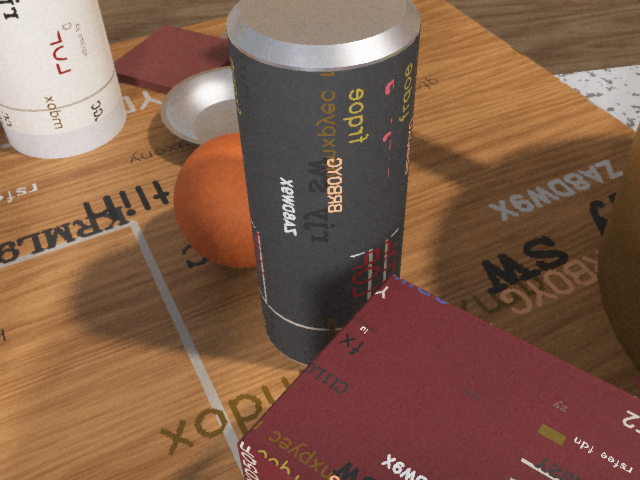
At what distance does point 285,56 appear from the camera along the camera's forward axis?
0.17m

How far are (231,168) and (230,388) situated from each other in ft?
0.27

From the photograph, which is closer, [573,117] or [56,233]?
[56,233]

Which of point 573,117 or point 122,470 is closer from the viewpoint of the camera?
point 122,470

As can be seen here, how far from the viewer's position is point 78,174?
13.84 inches

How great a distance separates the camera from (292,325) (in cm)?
24.5

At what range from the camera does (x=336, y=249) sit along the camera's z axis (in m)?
0.21

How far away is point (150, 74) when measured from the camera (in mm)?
409

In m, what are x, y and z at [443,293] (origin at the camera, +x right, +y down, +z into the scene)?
(0.052, 0.022, 0.288)

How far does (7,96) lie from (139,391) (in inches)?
6.81

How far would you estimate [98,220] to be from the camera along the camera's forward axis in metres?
0.33

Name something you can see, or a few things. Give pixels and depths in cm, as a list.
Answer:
- can (323,154): 18.8 cm

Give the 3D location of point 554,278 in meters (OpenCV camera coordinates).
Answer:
(0.099, 0.016, 0.293)

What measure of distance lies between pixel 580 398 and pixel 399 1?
0.365ft

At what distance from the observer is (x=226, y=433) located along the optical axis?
0.800 feet

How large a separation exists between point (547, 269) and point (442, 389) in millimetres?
153

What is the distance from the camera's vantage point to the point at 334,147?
0.19m

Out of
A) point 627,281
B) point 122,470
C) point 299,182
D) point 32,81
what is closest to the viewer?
point 299,182
